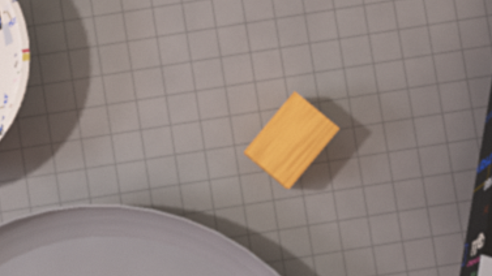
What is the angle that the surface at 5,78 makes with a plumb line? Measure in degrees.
48
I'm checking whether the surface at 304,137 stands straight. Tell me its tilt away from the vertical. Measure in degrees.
90
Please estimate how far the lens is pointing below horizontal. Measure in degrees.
86
